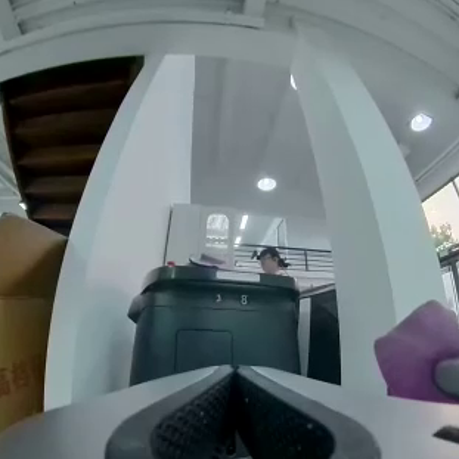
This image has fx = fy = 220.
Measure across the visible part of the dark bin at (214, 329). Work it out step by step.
Actual size: about 51.2 cm
Edges: (136, 325), (297, 321)
Size in pixels = sqrt((297 - 136)^2 + (325 - 321)^2) = 161 px
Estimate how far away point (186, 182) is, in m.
3.02
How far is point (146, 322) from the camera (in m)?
0.61
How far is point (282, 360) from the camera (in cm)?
64.1
